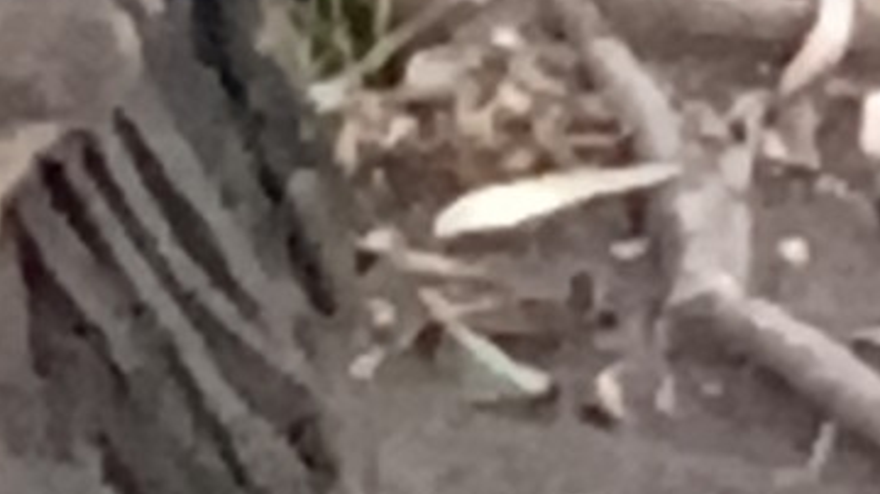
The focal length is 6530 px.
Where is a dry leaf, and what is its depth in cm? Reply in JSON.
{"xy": [541, 196], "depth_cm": 179.6}
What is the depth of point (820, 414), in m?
1.703
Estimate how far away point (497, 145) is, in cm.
182.0
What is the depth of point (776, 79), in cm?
187.5
